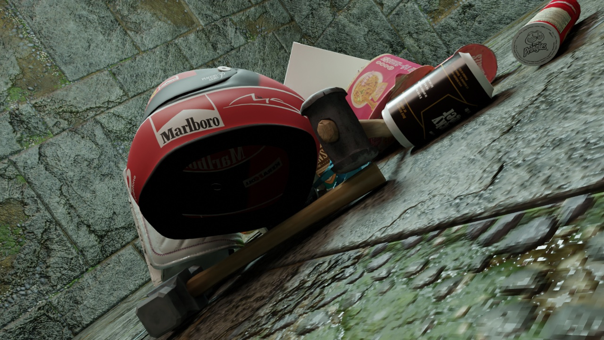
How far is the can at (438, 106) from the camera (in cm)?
56.4
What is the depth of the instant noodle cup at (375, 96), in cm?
74.4
